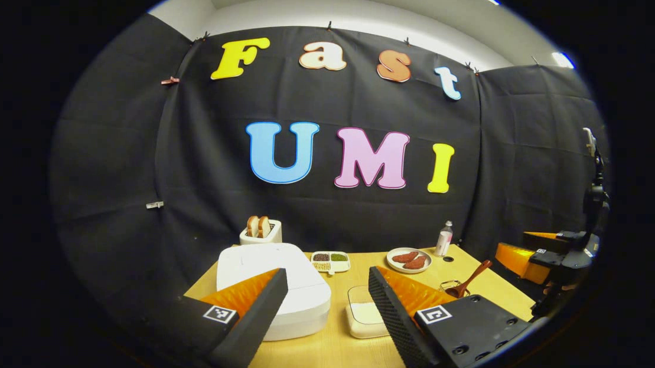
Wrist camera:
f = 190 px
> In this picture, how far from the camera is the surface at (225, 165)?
It's roughly 0.788 meters from the lens.
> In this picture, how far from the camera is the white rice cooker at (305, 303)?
It's roughly 0.277 meters from the lens.
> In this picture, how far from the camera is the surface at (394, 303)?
It's roughly 0.081 meters from the lens.
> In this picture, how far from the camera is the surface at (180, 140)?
It's roughly 0.722 meters from the lens.
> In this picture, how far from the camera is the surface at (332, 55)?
It's roughly 0.741 meters from the lens.
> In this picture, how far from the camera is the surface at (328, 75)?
It's roughly 0.762 meters from the lens.
